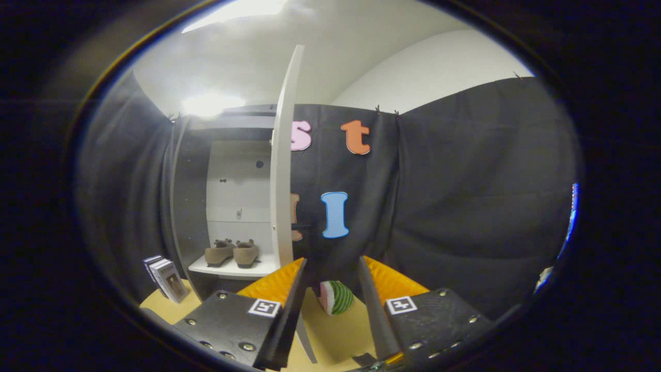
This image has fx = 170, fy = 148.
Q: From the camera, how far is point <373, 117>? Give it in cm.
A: 108.6 centimeters
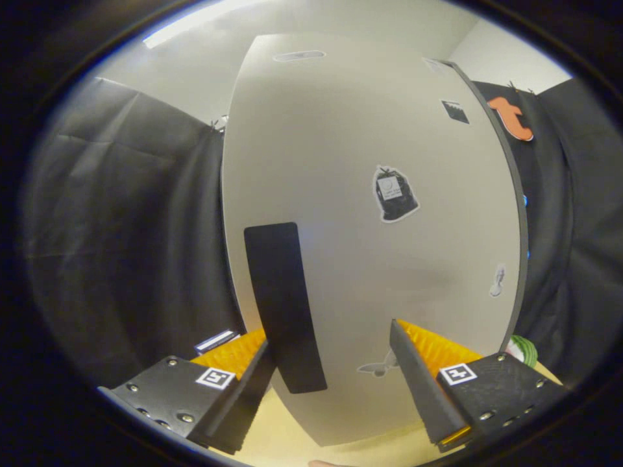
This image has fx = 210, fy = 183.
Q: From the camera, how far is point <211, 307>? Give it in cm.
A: 70.1 centimeters
